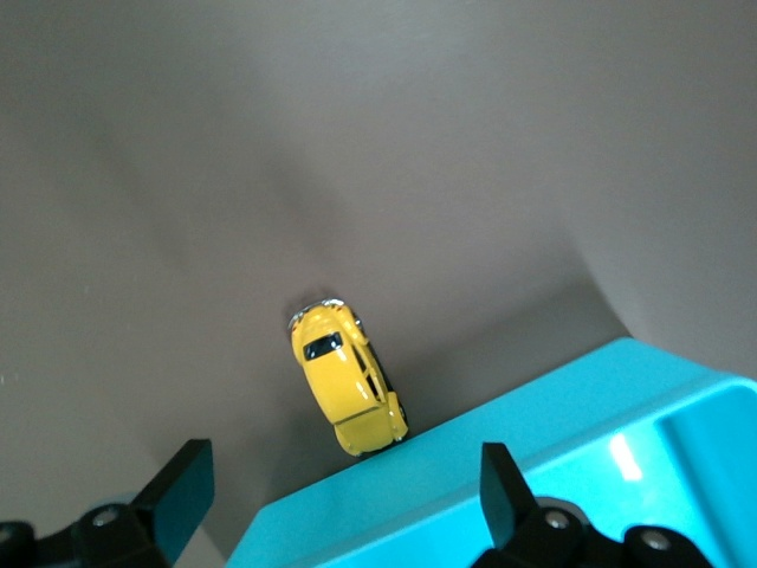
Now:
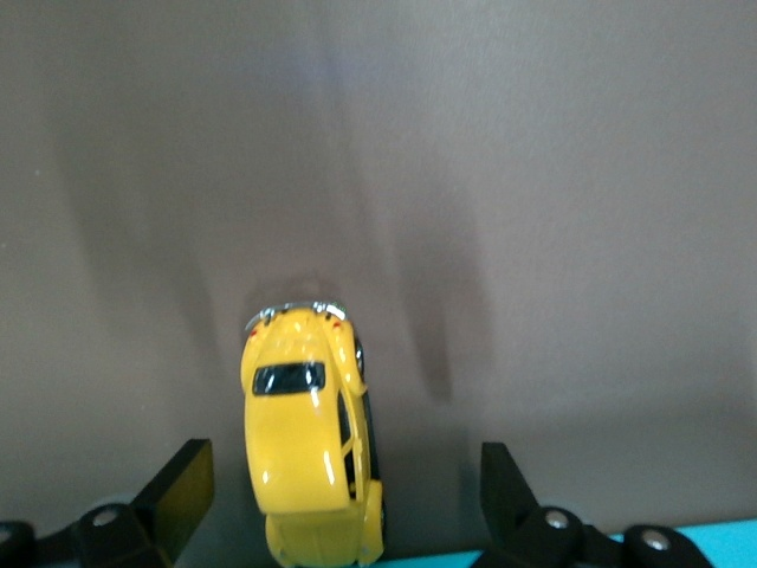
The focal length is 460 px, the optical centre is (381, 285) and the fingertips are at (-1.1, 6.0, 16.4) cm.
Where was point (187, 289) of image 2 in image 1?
[246, 317]
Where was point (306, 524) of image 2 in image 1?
[358, 423]
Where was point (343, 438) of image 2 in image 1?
[362, 369]
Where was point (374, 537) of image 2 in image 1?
[399, 422]
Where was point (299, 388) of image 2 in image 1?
[329, 350]
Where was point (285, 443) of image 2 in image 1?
[331, 381]
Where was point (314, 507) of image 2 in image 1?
[358, 410]
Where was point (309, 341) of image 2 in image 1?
[326, 323]
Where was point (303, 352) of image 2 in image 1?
[325, 329]
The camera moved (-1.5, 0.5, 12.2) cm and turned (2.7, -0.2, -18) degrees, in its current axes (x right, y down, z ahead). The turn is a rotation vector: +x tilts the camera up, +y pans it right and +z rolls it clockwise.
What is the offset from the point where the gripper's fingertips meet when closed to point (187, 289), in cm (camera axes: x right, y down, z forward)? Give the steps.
Match in image 1: (246, 317)
Lens distortion: small
Corrected for the turn = (246, 317) rotated by (-2.7, 0.2, 18) degrees = (241, 295)
Shift in x = 241 − 187 = 54 px
Pixels from centre = 241 − 381 = -140 px
Depth = (focal length × move right − pixels from centre × move ahead) / shift = (460 × (-1.5) − (-140) × 12.2) / 54 = (-690 − (-1708)) / 54 = 1018 / 54 = 18.9 cm
Right of the camera = (x − centre x) × depth / focal length = (187 − 381) × 18.9 / 460 = -8.0 cm
Down from the camera = (y − centre y) × depth / focal length = (289 − 285) × 18.9 / 460 = 0.2 cm
Offset = (right, down, depth) − fingertips = (-8.0, 0.2, 18.9) − (-1.1, 6.0, 16.4) = (-6.9, -5.8, 2.5) cm
Is that point where the fingertips would close? no
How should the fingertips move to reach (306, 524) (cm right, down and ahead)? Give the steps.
Match in image 1: (358, 423)
Lens distortion: small
Corrected for the turn = (358, 423) rotated by (-2.7, 0.2, 18) degrees = (314, 433)
Shift in y = 433 − 524 = -91 px
Pixels from centre = 433 − 285 = 148 px
Depth = (focal length × move down − pixels from centre × move ahead) / shift = (460 × 0.5 − 148 × 12.2) / (-91) = (230 − 1805.6) / (-91) = -1575.6 / (-91) = 17.3 cm
Right of the camera = (x − centre x) × depth / focal length = (306 − 381) × 17.3 / 460 = -2.8 cm
Down from the camera = (y − centre y) × depth / focal length = (524 − 285) × 17.3 / 460 = 9.0 cm
Offset = (right, down, depth) − fingertips = (-2.8, 9.0, 17.3) − (-1.1, 6.0, 16.4) = (-1.7, 3.0, 0.9) cm
Is that point where the fingertips would close? no
